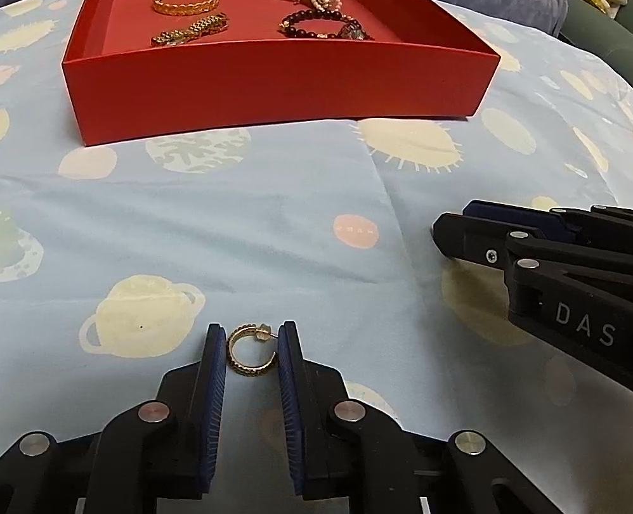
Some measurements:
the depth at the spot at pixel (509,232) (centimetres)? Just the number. 13.3
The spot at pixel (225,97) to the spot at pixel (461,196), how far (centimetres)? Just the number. 12.8
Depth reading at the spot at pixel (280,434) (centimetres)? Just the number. 11.4
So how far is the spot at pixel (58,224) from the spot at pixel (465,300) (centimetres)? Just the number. 17.3
